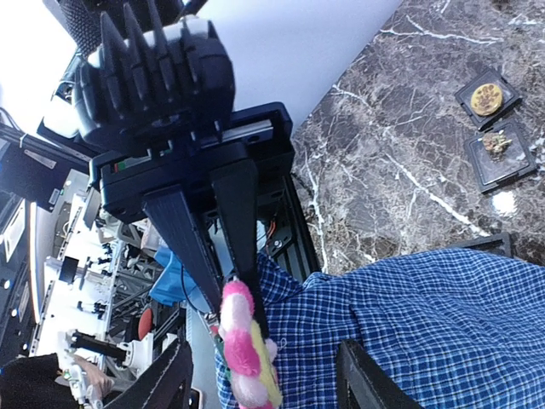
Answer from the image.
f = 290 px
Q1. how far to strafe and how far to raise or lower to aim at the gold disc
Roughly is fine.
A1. 258 mm to the right and 89 mm up

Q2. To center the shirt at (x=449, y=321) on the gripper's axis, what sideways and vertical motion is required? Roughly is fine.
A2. 105 mm to the right and 31 mm down

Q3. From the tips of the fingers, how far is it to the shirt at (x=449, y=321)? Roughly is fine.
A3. 114 mm

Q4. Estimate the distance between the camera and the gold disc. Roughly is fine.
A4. 255 mm

